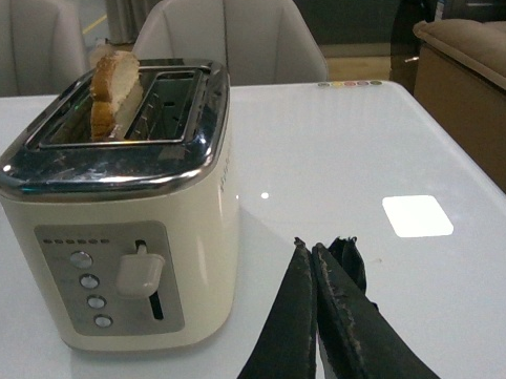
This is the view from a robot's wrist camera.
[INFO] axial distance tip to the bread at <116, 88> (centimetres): 24
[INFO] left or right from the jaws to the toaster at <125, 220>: left
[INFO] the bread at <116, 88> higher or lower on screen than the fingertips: higher
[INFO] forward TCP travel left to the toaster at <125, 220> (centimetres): 13
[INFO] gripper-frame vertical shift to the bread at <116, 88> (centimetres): 5 down
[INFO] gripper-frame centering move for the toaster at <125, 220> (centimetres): 9 left and 9 down
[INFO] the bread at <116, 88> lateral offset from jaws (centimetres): 13 left
